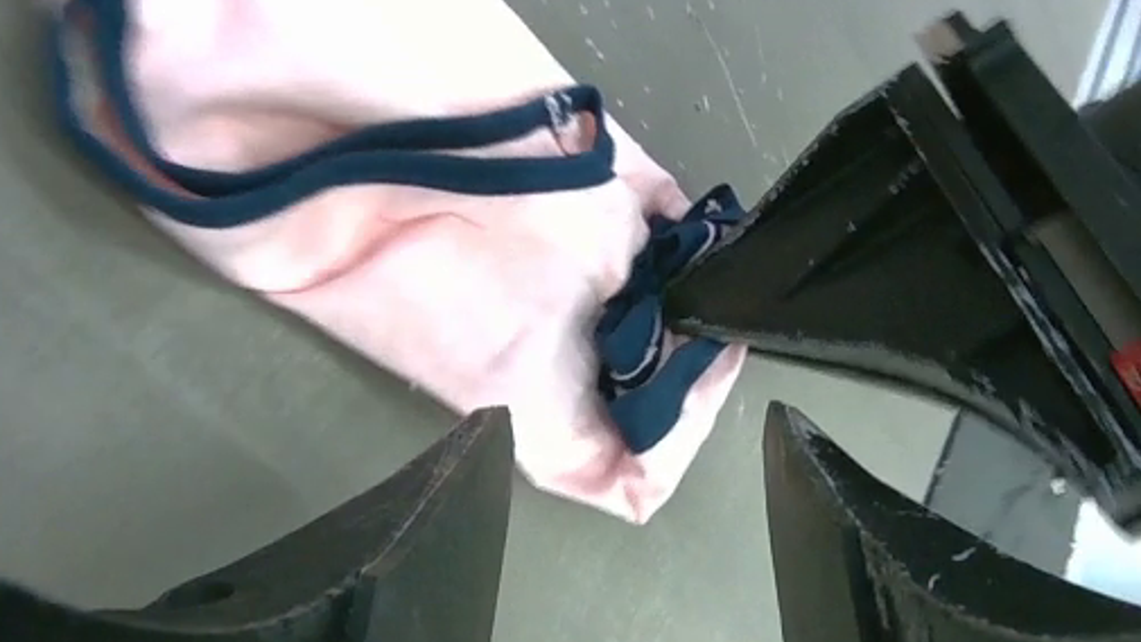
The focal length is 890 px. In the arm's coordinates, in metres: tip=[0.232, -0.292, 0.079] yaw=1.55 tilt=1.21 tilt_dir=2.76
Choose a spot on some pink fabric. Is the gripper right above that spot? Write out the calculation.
Pink fabric: at (308, 7)
Spot straight below the gripper: (434, 445)
Offset right in the picture ≈ -0.044 m
Offset up in the picture ≈ 0.080 m
Picture right, in the arm's axes = (cos(yaw), sin(yaw)) = (cos(1.55), sin(1.55)) = (0.021, 1.000)
Picture up, in the arm's axes = (-sin(yaw), cos(yaw)) = (-1.000, 0.021)
Move = offset right · picture right + offset up · picture up = -0.044 · (0.021, 1.000) + 0.080 · (-1.000, 0.021) = (-0.081, -0.042) m
Goal = tip + move = (0.232, -0.292) + (-0.081, -0.042) = (0.151, -0.334) m
Distance to move = √((-0.081)² + (-0.042)²) = 0.091 m
Lined up (within 0.02 m)? 0.091 ≥ 0.02, so no
